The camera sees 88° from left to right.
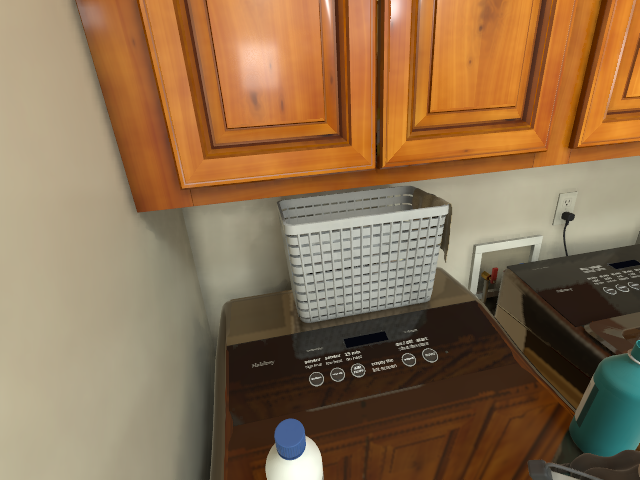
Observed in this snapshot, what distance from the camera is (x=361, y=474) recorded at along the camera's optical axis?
532 mm

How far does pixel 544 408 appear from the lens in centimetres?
61.7

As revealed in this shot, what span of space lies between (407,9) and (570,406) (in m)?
0.756

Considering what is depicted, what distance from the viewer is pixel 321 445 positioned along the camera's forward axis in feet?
1.887

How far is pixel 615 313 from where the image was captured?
863mm

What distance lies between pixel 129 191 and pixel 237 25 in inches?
12.20

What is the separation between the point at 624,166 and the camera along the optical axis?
1.144 meters

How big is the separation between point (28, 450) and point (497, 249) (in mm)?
1232

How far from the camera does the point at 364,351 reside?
2.407ft

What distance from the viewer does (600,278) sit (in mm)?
980

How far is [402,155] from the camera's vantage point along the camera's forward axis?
60.0 centimetres

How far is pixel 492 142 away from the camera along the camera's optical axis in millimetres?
626

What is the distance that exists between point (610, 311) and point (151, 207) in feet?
3.687

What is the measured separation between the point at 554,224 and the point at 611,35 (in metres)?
0.722

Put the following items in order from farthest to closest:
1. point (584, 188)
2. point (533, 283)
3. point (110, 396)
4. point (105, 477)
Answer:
point (584, 188) > point (533, 283) > point (110, 396) > point (105, 477)

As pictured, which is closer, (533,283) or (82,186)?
(82,186)

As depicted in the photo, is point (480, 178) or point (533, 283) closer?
point (533, 283)

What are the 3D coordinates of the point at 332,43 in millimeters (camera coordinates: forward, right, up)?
(520, 20, 309)

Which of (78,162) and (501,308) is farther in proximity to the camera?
(501,308)

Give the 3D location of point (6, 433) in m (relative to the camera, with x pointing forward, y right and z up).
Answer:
(0.246, -0.234, -0.144)

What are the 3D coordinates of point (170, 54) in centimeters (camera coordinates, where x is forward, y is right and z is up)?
(47.2, -21.4, 26.5)

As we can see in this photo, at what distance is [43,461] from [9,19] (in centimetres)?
40.2

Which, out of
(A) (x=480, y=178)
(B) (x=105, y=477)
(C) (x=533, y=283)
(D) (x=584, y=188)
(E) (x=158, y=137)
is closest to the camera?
(B) (x=105, y=477)
